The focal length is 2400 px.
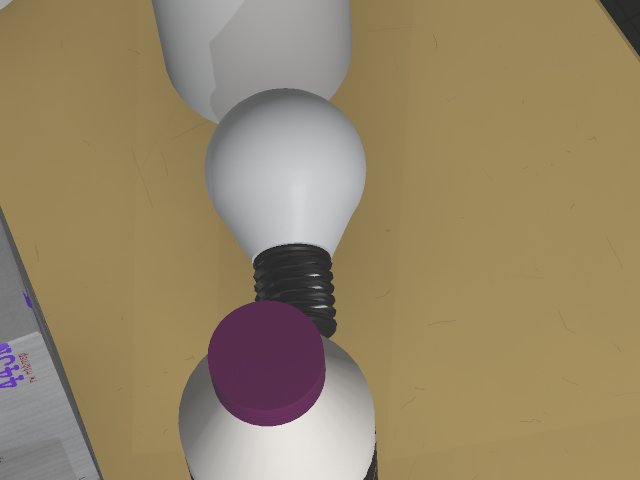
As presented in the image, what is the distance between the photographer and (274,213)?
0.761 meters

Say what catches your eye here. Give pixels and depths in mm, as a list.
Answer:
- bulb (288, 192): 760 mm

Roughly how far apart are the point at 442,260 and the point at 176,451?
109 mm

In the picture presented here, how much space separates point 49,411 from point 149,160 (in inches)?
7.92

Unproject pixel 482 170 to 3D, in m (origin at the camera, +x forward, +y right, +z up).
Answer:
(0.812, 0.055, 0.023)

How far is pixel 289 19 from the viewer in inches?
29.71

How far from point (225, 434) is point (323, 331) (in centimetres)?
13.1

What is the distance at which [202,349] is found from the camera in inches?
31.11

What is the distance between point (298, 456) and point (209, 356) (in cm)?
4.1

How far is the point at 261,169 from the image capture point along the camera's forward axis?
760mm

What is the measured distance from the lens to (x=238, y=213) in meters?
0.768

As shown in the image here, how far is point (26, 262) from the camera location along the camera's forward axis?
80.5cm

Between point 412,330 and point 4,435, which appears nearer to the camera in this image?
point 4,435

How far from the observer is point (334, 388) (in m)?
0.640

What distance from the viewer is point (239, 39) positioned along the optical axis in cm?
76.0

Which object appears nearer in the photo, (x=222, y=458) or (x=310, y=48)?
(x=222, y=458)

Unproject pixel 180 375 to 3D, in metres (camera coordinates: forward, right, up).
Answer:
(0.787, -0.046, -0.044)

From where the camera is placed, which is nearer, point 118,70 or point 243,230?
point 243,230
